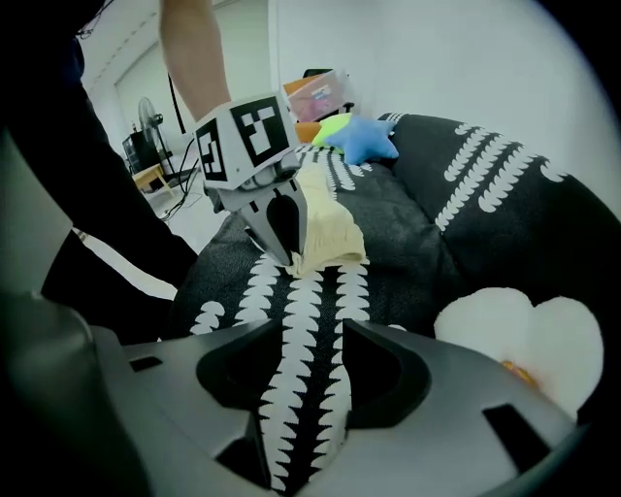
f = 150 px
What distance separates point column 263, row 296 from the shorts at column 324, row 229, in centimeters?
13.2 centimeters
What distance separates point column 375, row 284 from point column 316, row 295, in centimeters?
8.8 centimeters
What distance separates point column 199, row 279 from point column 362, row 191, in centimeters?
47.2 centimeters
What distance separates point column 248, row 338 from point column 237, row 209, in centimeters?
11.7 centimeters
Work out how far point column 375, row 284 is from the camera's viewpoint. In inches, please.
7.9 inches
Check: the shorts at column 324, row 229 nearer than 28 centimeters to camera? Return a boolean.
True
